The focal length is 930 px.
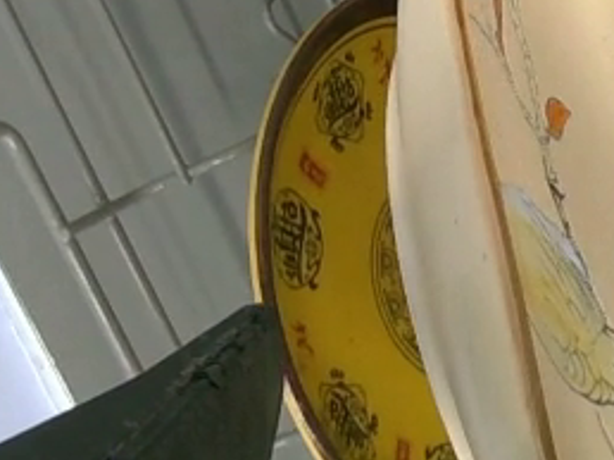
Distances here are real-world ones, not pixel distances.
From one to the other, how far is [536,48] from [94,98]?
0.809 feet

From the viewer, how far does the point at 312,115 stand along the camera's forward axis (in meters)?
0.21

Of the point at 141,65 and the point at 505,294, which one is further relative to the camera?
the point at 141,65

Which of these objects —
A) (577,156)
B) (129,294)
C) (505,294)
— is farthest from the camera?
(129,294)

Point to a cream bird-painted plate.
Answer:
(527,108)

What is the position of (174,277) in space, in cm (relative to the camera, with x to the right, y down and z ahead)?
(-5.3, 1.9, 39.9)

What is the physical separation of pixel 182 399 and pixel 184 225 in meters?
0.28

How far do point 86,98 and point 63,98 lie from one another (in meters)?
0.01

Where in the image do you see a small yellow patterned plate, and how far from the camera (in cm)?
(331,299), 21.4 cm

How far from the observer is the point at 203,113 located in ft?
1.18

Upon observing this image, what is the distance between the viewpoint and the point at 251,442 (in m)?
0.13

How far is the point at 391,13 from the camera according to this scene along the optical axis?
23.4 centimetres

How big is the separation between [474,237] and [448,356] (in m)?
0.02

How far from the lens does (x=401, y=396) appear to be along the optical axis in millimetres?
223

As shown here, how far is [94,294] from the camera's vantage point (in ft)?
1.03

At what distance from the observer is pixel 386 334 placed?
225mm

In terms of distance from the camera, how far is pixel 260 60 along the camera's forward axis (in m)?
0.34

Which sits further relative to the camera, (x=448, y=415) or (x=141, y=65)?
(x=141, y=65)

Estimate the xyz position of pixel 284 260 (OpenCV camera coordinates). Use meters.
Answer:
(-0.004, 0.007, 0.203)
